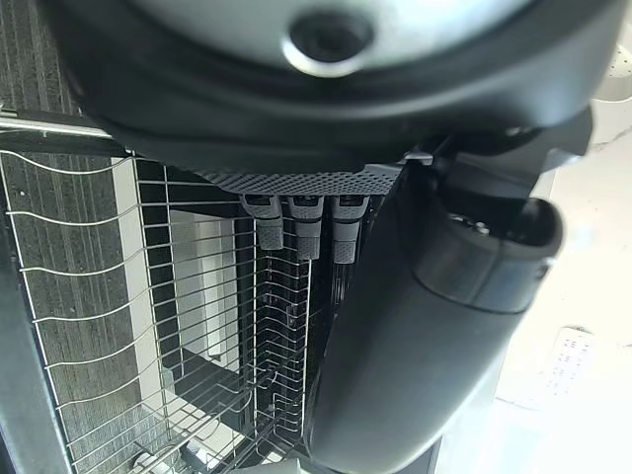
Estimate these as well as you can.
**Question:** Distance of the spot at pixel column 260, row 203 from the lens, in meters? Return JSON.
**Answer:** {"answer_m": 0.147}

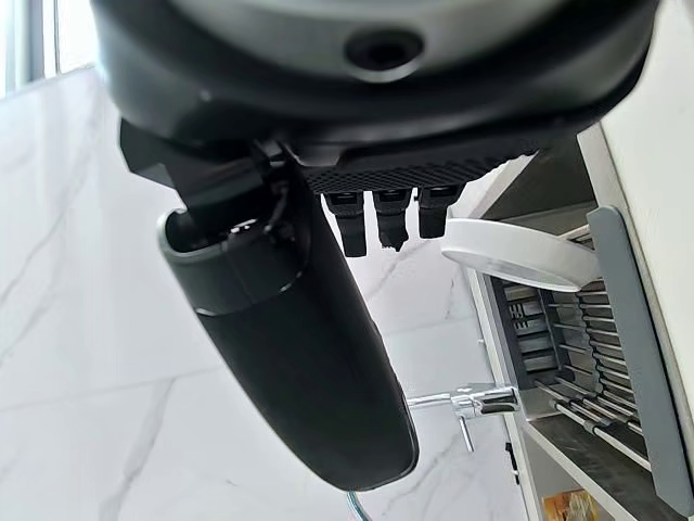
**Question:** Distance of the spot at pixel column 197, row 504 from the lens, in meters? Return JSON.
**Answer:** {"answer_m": 0.633}

